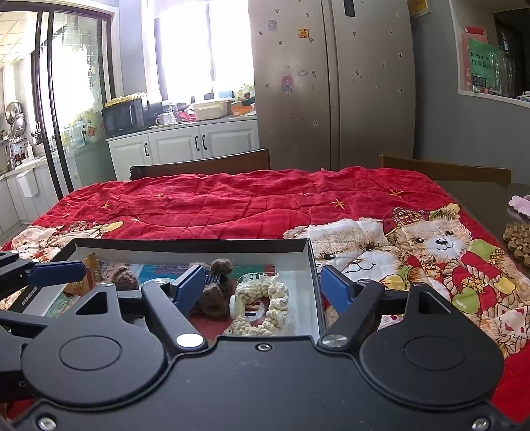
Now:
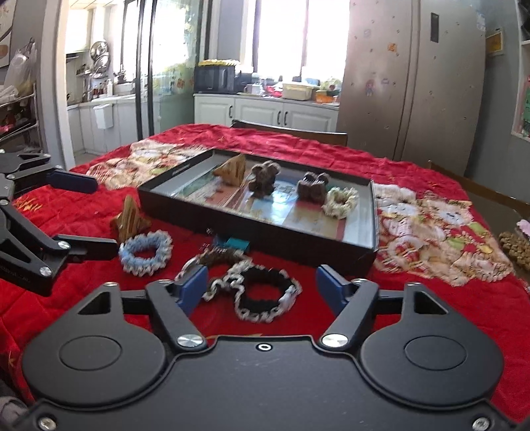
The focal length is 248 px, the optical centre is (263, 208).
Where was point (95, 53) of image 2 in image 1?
[10, 116]
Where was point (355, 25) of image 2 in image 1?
[258, 19]
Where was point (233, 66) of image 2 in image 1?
[139, 100]
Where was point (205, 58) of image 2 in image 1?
[112, 97]
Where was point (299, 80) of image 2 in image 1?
[211, 96]
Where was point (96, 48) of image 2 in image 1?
[10, 110]
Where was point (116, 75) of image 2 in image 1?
[34, 136]
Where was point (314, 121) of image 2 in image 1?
[235, 137]
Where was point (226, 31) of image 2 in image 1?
[128, 63]
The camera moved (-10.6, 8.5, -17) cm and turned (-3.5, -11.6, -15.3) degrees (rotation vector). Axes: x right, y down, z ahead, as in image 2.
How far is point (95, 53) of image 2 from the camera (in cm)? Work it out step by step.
In image 1: (10, 116)
Lens distortion: too large to triangulate
Depth by eye: about 258.1 cm
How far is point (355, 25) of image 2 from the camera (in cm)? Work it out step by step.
In image 1: (258, 19)
Lens distortion: too large to triangulate
Depth by eye: about 108.2 cm
